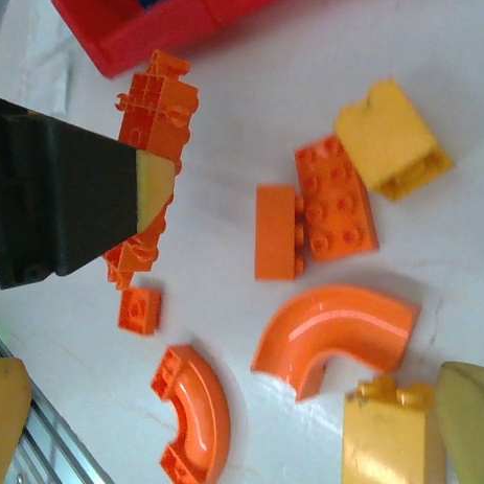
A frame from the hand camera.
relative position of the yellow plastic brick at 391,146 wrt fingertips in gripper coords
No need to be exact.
7cm right, 3cm up, 10cm forward.
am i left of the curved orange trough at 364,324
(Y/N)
Y.
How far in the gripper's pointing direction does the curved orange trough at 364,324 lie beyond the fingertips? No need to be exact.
8cm.
